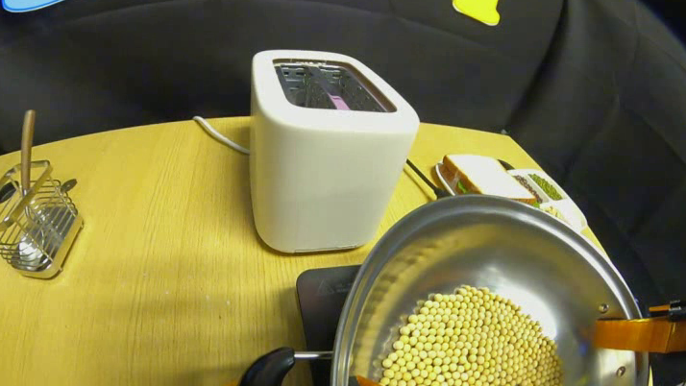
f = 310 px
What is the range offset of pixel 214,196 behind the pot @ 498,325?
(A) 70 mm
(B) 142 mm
B
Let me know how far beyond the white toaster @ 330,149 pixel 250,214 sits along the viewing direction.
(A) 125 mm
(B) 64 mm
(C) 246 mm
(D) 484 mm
A
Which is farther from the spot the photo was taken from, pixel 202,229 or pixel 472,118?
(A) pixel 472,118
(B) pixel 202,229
A
